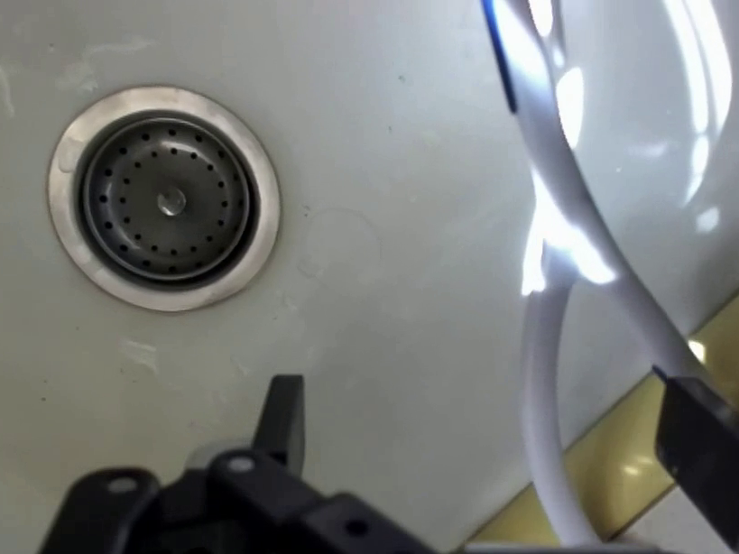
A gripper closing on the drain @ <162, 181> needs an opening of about 11 cm.
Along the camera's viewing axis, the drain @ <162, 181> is 33 cm out.
